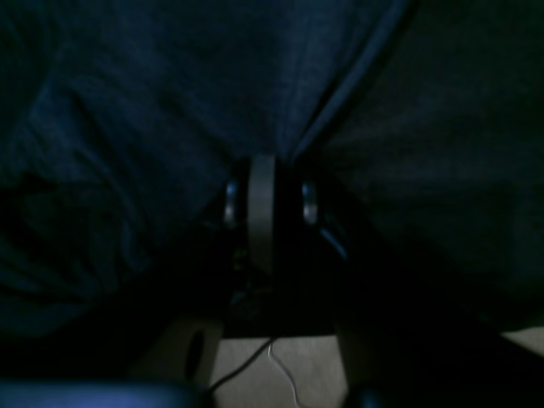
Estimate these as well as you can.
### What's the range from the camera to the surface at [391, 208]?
10.4 cm

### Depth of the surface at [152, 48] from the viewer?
11.1 cm

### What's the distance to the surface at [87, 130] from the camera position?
12.0 cm

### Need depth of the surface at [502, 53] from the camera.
8.2 cm

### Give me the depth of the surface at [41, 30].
12.3 cm

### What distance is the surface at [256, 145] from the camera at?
11.2 cm

